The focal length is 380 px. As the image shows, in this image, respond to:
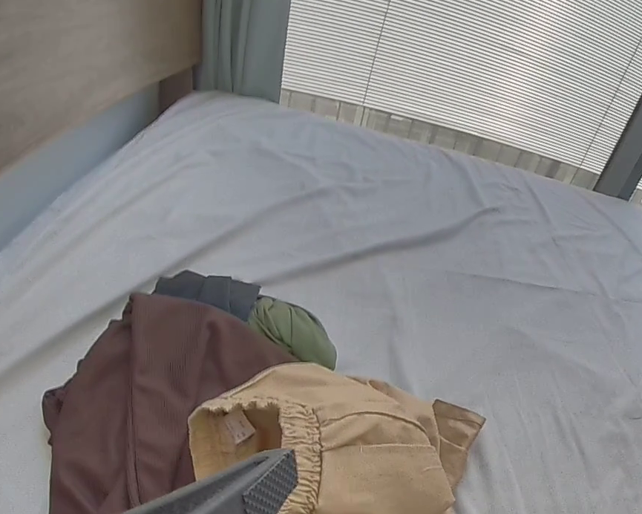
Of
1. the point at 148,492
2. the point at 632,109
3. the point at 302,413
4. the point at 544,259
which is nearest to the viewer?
the point at 302,413

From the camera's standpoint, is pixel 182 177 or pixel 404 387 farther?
pixel 182 177

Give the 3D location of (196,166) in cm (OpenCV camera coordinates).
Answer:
(-26.9, -18.7, 83.5)

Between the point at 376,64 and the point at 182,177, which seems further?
the point at 376,64

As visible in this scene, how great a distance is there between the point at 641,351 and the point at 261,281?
692 mm

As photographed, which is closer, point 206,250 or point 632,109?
point 206,250

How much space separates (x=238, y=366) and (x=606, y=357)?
58.1 centimetres

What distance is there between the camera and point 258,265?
62.1 cm

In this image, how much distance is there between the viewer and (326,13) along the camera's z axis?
1135mm

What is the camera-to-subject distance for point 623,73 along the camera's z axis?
1036 millimetres

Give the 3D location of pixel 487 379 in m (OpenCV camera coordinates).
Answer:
(0.223, 0.174, 0.487)

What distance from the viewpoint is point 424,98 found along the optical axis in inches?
48.76

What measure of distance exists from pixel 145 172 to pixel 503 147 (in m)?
1.160

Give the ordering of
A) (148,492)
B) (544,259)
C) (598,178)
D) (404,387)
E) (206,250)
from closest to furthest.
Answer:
(148,492)
(404,387)
(206,250)
(544,259)
(598,178)

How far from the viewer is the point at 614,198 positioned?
1.161 meters

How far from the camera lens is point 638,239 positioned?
0.911 metres

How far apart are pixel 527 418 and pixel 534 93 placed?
118.4cm

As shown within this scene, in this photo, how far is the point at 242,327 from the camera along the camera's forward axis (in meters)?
0.453

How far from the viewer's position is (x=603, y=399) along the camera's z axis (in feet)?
1.493

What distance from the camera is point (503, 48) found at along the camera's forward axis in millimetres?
1090

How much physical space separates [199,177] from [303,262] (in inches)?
12.70

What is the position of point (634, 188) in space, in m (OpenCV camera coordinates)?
(1.195, -0.287, 1.148)

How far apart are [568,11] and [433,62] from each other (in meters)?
0.509
